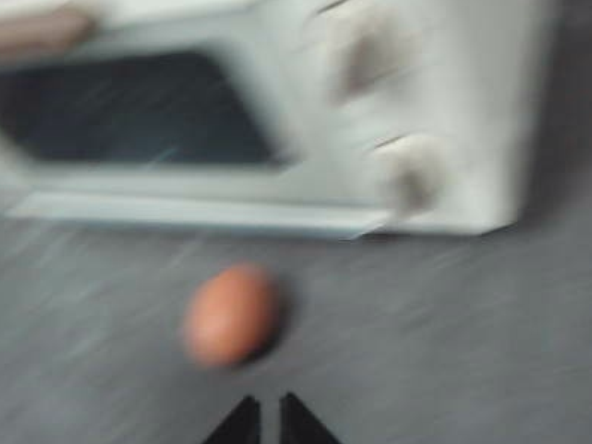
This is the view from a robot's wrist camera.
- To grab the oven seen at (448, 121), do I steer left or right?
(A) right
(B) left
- (A)
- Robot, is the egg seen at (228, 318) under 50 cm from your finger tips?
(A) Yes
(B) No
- (A)
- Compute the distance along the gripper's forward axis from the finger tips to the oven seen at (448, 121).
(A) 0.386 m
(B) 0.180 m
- (B)
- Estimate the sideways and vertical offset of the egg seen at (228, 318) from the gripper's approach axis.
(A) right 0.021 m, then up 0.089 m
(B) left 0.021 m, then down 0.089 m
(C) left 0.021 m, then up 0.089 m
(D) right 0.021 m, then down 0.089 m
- (B)
